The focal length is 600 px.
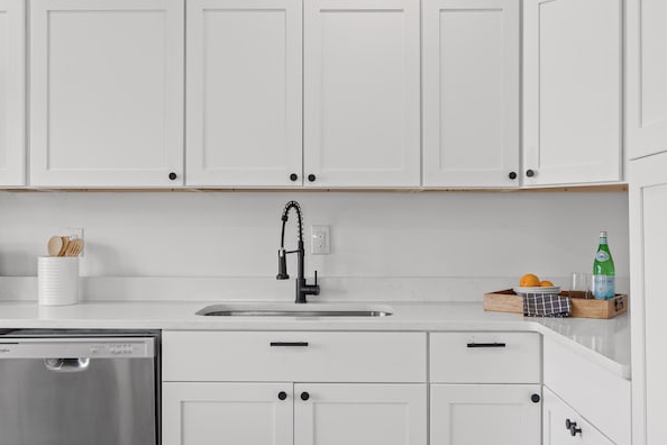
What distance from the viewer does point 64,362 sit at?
2.02 m

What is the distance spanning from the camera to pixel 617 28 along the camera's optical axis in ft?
6.67

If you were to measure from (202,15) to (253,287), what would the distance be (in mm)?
1116

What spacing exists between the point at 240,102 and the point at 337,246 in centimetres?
75

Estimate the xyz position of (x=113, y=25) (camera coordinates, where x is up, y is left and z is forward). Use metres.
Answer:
(0.75, 0.83, 2.29)

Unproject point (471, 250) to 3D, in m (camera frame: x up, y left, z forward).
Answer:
(-0.12, -0.59, 2.61)

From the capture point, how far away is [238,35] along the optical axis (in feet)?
7.51

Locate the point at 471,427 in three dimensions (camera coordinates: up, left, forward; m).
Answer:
(-0.68, -0.46, 2.02)

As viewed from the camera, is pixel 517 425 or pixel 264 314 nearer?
pixel 517 425

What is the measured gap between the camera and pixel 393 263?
2.62m

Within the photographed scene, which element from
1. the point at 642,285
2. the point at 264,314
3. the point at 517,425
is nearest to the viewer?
the point at 642,285

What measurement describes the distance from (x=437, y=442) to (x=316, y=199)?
3.67ft

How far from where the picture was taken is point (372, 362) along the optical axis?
202cm

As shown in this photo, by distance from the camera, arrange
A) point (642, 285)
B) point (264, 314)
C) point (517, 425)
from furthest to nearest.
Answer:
1. point (264, 314)
2. point (517, 425)
3. point (642, 285)

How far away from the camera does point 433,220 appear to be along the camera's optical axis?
262 cm

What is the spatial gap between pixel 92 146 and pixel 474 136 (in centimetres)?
145

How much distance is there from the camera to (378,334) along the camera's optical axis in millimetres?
2029

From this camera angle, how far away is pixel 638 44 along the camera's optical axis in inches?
47.7

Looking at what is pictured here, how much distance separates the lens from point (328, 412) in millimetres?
2024

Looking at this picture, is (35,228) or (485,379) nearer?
(485,379)

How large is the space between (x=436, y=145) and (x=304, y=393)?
40.1 inches

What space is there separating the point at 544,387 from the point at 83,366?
153 cm
